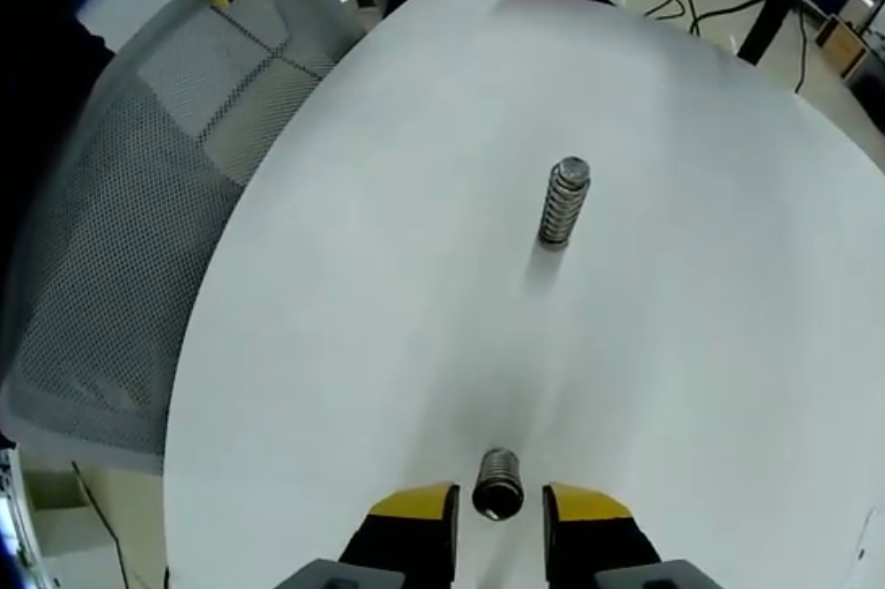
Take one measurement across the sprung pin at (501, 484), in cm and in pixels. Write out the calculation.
Physical size ~ 1.3 cm
Edge pixels: (476, 484), (522, 484)
Apparent size = 522 - 476 = 46 px
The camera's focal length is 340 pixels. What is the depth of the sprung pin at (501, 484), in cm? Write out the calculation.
Distance from the camera = focal length * physical size / apparent size = 340 * 1.3 / 46 = 9.6 cm
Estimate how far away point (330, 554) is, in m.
0.141
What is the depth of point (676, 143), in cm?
18.2
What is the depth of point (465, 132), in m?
0.184
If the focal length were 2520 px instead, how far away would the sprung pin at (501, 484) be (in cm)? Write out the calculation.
Distance from the camera = focal length * physical size / apparent size = 2520 * 1.3 / 46 = 71.2 cm
